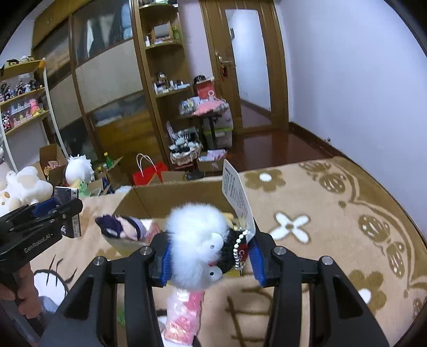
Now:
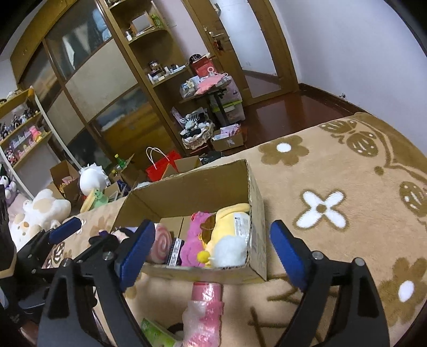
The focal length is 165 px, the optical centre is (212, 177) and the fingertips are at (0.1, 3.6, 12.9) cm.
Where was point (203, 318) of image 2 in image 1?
[187, 302]
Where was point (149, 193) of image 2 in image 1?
[149, 192]
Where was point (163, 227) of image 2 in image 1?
[156, 223]
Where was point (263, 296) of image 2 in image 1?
[238, 287]
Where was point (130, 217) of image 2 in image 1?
[128, 209]
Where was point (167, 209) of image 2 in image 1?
[158, 210]
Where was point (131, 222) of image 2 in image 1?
[129, 213]
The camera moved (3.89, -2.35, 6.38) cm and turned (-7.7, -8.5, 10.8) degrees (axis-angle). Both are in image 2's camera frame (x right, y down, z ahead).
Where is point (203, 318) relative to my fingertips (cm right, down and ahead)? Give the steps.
Match in image 1: (187, 302)
Lens distortion: too large to triangulate
Estimated depth ≈ 16.5 cm
Right of the camera ≈ -1.2 cm
Down from the camera ≈ 19.4 cm
Offset = (right, down, depth) − fingertips = (-1.2, 19.4, 16.5) − (0.1, 3.6, 12.9) = (-1.3, 15.8, 3.6) cm
Between the fingers? no
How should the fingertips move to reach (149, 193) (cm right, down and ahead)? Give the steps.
Match in image 1: (149, 192)
Lens distortion: small
With the camera's turn undone = (149, 192) rotated by (7.7, 8.5, -10.8) degrees = (178, 178)
Parallax in x = 178 − 149 = 29 px
Pixels from centre = 178 − 212 = -34 px
Depth = (focal length × move right − pixels from centre × move ahead) ÷ parallax = (165 × 3.89 − (-34) × 6.38) ÷ 29 = (641.85 − (-216.92)) ÷ 29 = 858.77 ÷ 29 = 29.6 cm
Right of the camera ≈ -12.0 cm
Down from the camera ≈ 3.0 cm
Offset = (right, down, depth) − fingertips = (-12.0, 3.0, 29.6) − (0.1, 3.6, 12.9) = (-12.1, -0.6, 16.7) cm
Between the fingers? no
